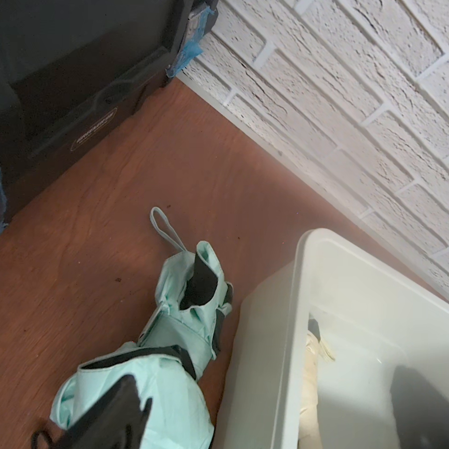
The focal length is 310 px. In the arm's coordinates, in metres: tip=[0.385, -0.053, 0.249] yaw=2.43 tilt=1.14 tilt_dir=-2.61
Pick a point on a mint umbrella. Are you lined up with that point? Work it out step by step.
Mint umbrella: pixel (171, 391)
Going straight down, the gripper lands at: (106, 405)
Error right in the image ~ 0.023 m
Error up in the image ~ 0.007 m
Image right, in the arm's axes = (cos(yaw), sin(yaw)) = (cos(2.43), sin(2.43)) = (-0.757, 0.653)
Image up, in the arm's axes = (-sin(yaw), cos(yaw)) = (-0.653, -0.757)
Move = error right * image right + error up * image up = 0.023 * (-0.757, 0.653) + 0.007 * (-0.653, -0.757) = (-0.022, 0.010) m
Goal = tip + move = (0.385, -0.053) + (-0.022, 0.010) = (0.363, -0.043) m
Length of the move = sqrt((-0.022)**2 + 0.010**2) = 0.024 m
Lined up (within 0.02 m)? 0.024 >= 0.02, so no
